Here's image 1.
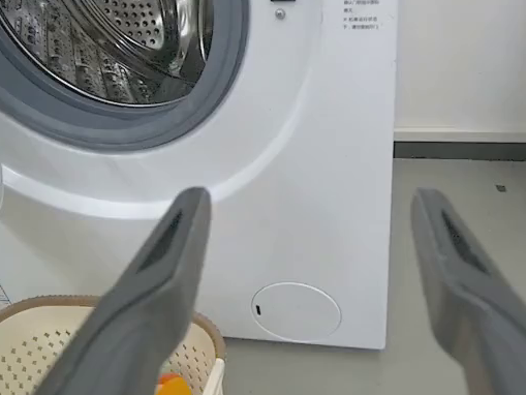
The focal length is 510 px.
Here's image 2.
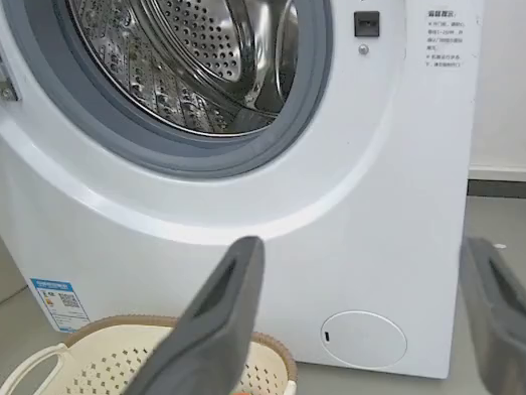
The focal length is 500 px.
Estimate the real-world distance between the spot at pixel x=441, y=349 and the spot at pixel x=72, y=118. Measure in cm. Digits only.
51.7

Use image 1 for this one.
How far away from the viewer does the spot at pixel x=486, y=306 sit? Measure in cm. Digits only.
7.9

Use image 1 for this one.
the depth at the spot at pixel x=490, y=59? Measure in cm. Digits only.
89.2

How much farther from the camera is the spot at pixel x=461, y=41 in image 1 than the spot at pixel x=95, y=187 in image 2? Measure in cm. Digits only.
23.6

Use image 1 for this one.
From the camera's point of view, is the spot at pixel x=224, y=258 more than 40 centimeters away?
yep

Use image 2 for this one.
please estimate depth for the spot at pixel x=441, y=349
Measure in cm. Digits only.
58.9

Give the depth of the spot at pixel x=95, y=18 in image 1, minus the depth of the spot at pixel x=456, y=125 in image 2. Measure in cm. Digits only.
41.5

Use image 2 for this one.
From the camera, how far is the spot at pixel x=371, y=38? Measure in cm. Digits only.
43.6

